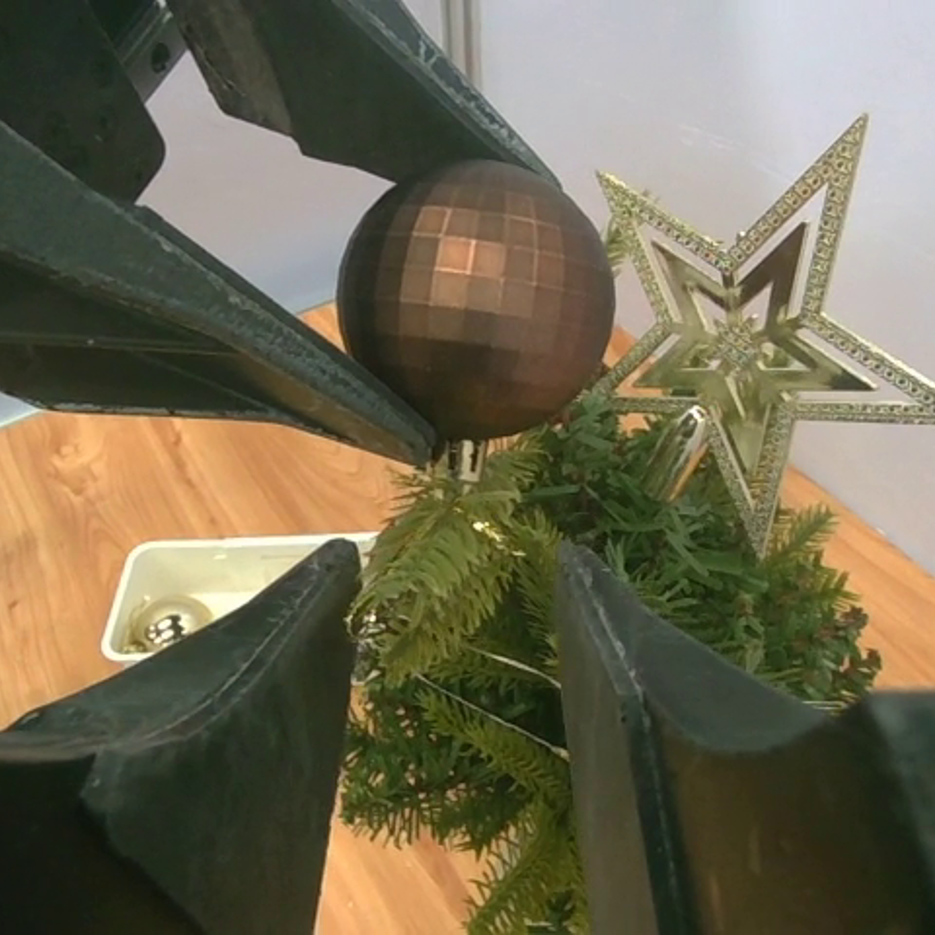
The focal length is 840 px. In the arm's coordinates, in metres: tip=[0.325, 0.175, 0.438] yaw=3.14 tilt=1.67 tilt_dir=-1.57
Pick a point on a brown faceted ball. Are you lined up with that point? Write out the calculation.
Brown faceted ball: at (472, 277)
Where the gripper would land if it went straight down: (456, 563)
Gap right in the image ≈ 0.003 m
Gap up in the image ≈ 0.015 m
Image right, in the arm's axes = (cos(yaw), sin(yaw)) = (cos(3.14), sin(3.14)) = (-1.000, 0.002)
Image up, in the arm's axes = (-sin(yaw), cos(yaw)) = (-0.002, -1.000)
Move = gap right × image right + gap up × image up = 0.003 × (-1.000, 0.002) + 0.015 × (-0.002, -1.000) = (-0.003, -0.015) m
Goal = tip + move = (0.325, 0.175) + (-0.003, -0.015) = (0.322, 0.160) m
Distance to move = √((-0.003)² + (-0.015)²) = 0.015 m
Lined up (within 0.02 m)? 0.015 < 0.02, so yes
